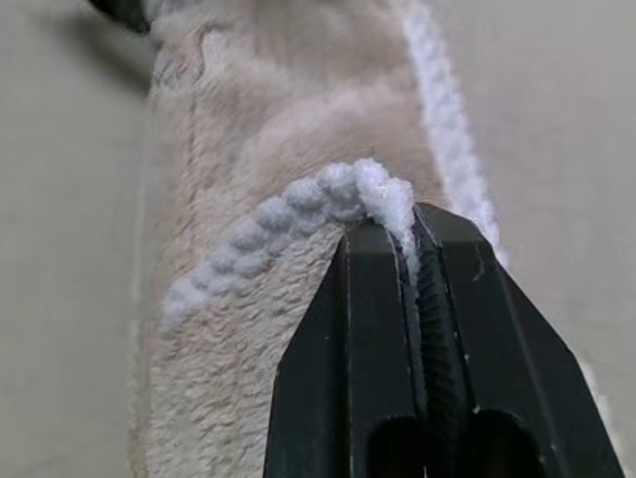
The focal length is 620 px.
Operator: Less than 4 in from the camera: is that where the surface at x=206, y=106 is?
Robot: no
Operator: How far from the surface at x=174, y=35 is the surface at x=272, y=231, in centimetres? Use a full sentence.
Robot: The segment joining the surface at x=272, y=231 and the surface at x=174, y=35 has a length of 10.8 cm.
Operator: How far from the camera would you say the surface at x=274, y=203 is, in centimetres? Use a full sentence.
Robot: Along the camera's viewing axis, the surface at x=274, y=203 is 11.1 cm out.
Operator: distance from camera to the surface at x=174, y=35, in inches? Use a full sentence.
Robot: From the lens, the surface at x=174, y=35 is about 7.5 in away.
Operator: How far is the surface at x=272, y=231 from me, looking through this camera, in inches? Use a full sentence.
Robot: Seen from the camera, the surface at x=272, y=231 lies at a depth of 4.3 in.
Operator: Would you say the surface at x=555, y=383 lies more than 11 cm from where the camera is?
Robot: no
